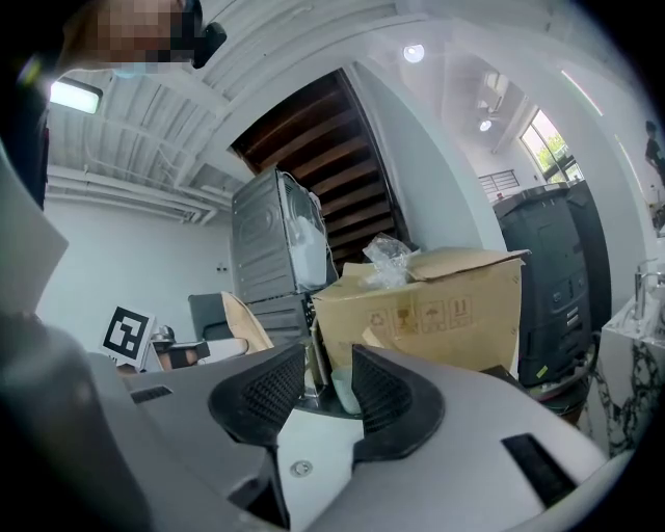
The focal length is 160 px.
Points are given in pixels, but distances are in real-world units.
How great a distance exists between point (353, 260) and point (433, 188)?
1772mm

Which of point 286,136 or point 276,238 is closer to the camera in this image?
point 276,238

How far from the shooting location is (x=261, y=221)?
0.883 m

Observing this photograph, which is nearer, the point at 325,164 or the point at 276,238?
the point at 276,238

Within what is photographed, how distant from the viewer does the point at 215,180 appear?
1600mm

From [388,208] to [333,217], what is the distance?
0.737 metres

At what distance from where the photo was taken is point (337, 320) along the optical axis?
0.391m

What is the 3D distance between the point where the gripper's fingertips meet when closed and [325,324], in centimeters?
32.2

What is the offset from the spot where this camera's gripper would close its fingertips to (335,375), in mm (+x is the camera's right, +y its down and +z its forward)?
(15, 188, 197)

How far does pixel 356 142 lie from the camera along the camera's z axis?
1.330 meters

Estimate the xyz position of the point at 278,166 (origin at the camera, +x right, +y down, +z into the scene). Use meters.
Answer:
(-0.345, -0.654, 0.905)

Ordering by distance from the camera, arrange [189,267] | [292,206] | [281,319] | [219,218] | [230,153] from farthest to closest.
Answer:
[219,218]
[189,267]
[230,153]
[292,206]
[281,319]

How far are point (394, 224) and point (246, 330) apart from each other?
84.78 inches

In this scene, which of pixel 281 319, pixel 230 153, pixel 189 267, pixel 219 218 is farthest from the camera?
pixel 219 218

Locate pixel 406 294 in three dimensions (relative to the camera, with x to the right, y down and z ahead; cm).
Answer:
(15.6, 5.9, 30.4)

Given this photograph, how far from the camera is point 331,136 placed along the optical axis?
1.287 m

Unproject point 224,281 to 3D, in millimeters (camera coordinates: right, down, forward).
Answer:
(-1645, 234, 2154)

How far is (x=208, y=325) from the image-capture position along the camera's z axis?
1.598m

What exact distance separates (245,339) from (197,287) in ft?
7.590

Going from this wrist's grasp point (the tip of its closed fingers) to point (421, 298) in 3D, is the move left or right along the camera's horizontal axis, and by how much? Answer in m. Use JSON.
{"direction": "right", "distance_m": 0.191}

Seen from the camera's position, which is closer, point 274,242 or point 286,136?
point 274,242

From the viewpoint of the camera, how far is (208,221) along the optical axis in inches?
82.25

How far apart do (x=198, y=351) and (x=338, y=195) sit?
199.0 centimetres

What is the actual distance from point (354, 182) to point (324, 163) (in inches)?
15.72

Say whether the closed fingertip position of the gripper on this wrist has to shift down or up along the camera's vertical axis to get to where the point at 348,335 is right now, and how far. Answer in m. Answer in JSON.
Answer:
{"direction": "down", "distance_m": 0.124}

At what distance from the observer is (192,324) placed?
1444mm

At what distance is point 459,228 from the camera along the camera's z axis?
554mm
